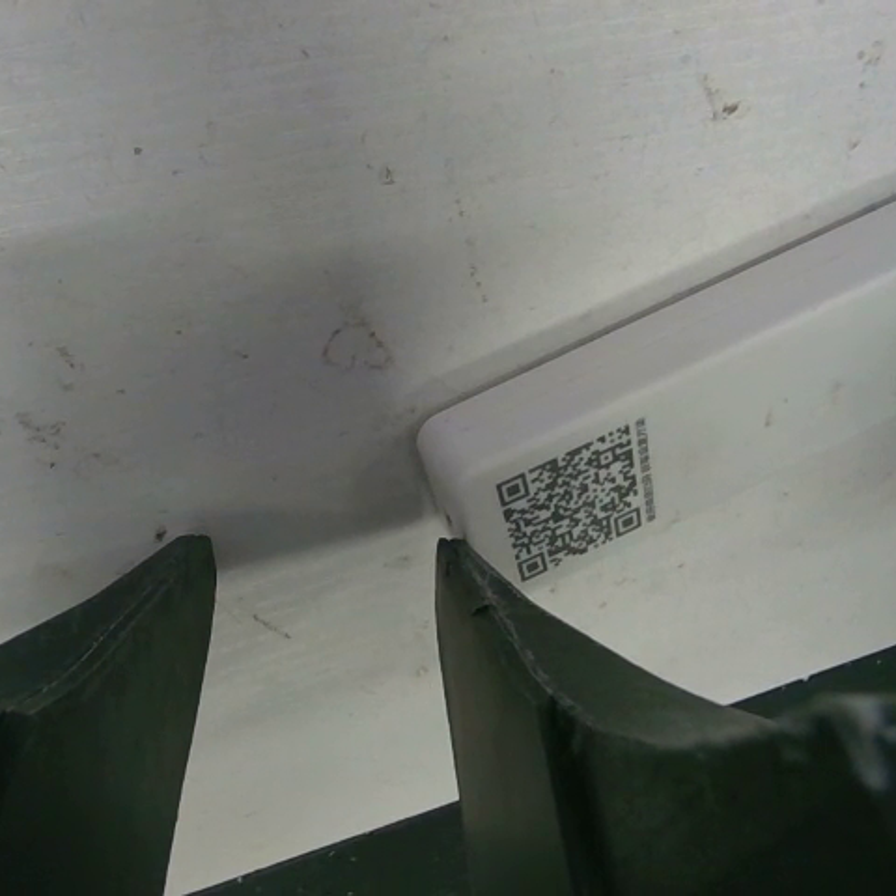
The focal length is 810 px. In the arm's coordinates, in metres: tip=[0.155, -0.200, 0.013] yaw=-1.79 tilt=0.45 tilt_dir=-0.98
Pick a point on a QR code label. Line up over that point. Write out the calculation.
QR code label: pixel (577, 503)
Spot straight below the gripper: (311, 525)
Gap right in the image ≈ 0.043 m
Gap up in the image ≈ 0.012 m
Image right, in the arm's axes = (cos(yaw), sin(yaw)) = (cos(-1.79), sin(-1.79)) = (-0.217, -0.976)
Image up, in the arm's axes = (-sin(yaw), cos(yaw)) = (0.976, -0.217)
Move = gap right * image right + gap up * image up = 0.043 * (-0.217, -0.976) + 0.012 * (0.976, -0.217) = (0.002, -0.045) m
New position = tip + move = (0.155, -0.200) + (0.002, -0.045) = (0.157, -0.245) m
Distance to move = sqrt(0.002^2 + (-0.045)^2) = 0.045 m
Lined up before the move (within 0.02 m)? 0.045 >= 0.02, so no
